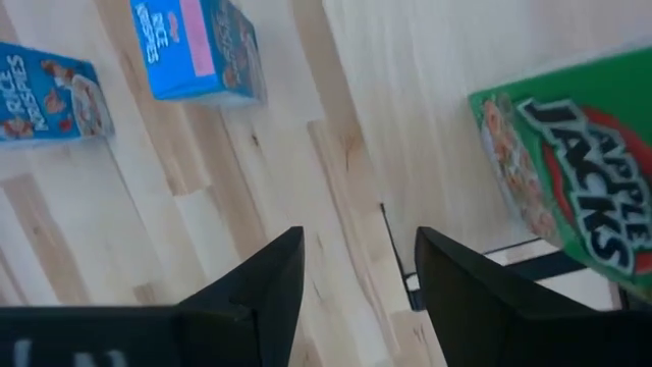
camera range to point (x=11, y=146) - 24.6 centimetres
point (x=460, y=96) distance from lens - 16.2 centimetres
measured depth of point (x=613, y=193) - 9.1 centimetres
point (x=387, y=110) to point (x=556, y=143) dist - 7.8 centimetres
depth to point (x=548, y=218) - 13.2 centimetres
range to point (x=387, y=110) - 16.6 centimetres
